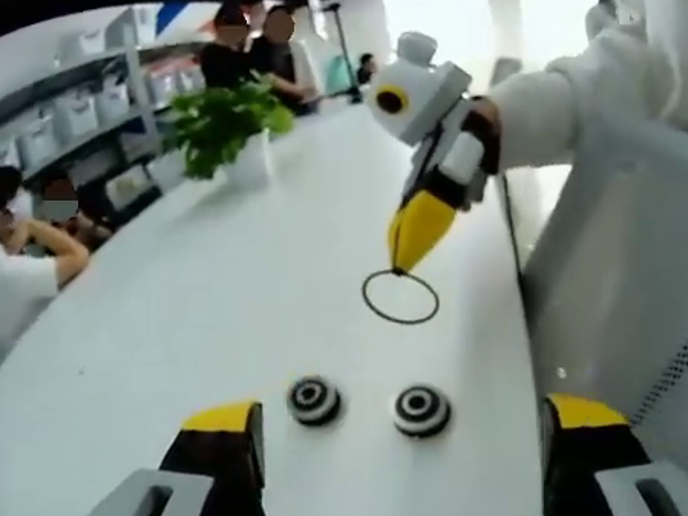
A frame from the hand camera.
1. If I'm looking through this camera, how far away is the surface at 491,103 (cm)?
About 22.7 centimeters.
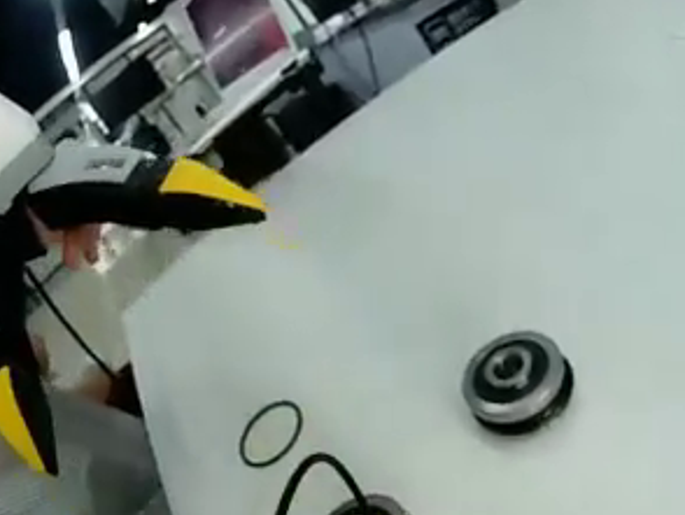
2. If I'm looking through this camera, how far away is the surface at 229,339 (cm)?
About 37.3 centimeters.
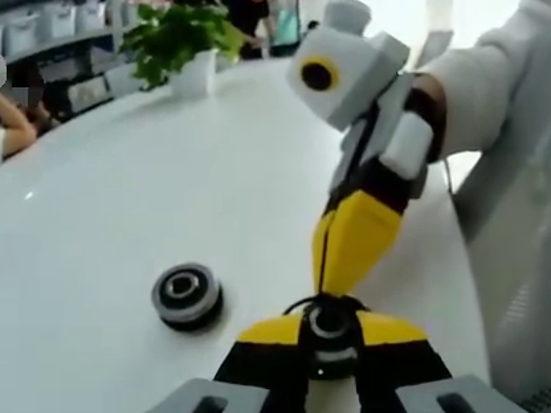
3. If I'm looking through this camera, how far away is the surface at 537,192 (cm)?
About 14.0 centimeters.
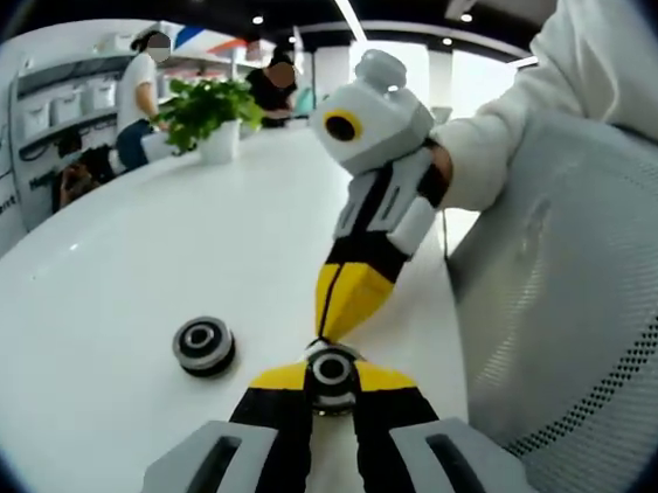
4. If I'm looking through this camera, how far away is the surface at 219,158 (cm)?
About 69.3 centimeters.
